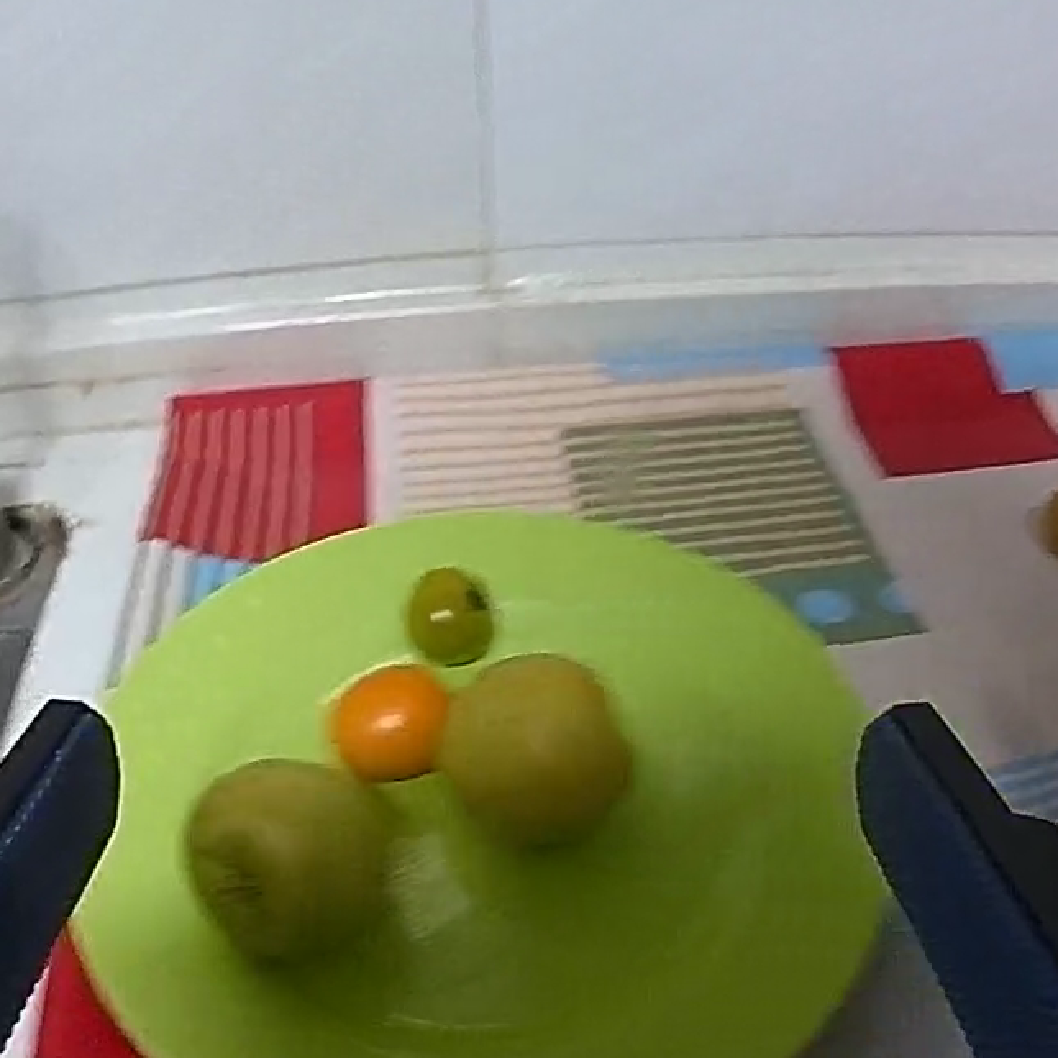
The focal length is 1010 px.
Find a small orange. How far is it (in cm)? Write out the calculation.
Position in the image: (384, 725)
Endpoints: (388, 666), (388, 779)
Size in pixels = 779 - 666 = 113 px
True size ≈ 3.1 cm
Depth = focal length · true size / size in pixels = 1010 · 3.1 / 113 = 27.7 cm
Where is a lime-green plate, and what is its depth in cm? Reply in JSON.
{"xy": [576, 1006], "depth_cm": 21.3}
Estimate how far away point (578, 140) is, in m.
0.41
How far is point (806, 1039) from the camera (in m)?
0.19
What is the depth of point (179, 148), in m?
0.39
